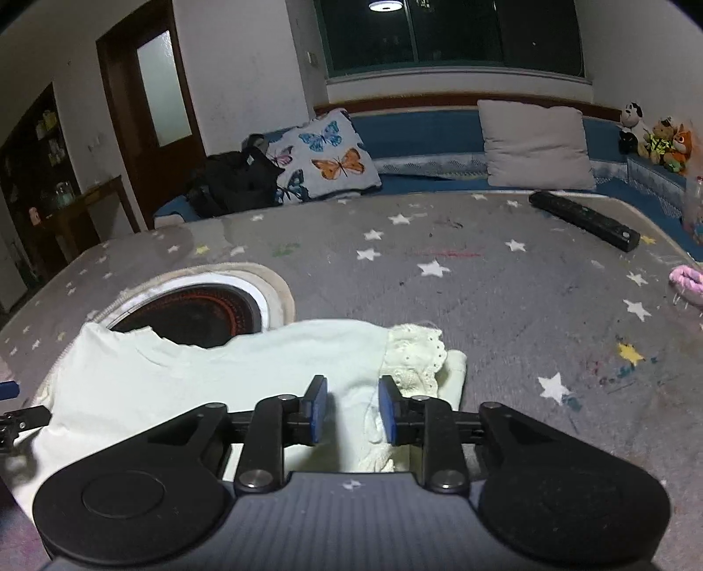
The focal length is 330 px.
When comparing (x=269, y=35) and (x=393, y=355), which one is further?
(x=269, y=35)

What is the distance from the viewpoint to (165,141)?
2.11 m

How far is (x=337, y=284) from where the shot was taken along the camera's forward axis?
295mm

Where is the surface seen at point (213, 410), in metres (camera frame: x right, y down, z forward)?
(-0.039, 0.030, 0.084)

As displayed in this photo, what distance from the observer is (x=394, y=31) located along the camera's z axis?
1.77 metres

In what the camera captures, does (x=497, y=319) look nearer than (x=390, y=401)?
No

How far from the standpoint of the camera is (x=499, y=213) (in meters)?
0.37

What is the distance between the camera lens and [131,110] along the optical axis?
187.1 cm

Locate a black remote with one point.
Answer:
(584, 220)

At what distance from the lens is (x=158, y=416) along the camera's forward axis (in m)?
0.20

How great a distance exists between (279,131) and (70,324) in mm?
1673

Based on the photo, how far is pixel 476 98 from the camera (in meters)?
1.56

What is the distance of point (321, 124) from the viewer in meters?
1.47

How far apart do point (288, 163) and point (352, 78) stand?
1.10 meters

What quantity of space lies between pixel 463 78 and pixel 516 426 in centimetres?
242.9

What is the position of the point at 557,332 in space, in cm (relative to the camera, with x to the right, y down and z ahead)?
(14.7, 2.0, 19.9)

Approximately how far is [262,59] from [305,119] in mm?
491

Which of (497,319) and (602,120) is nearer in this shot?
(497,319)
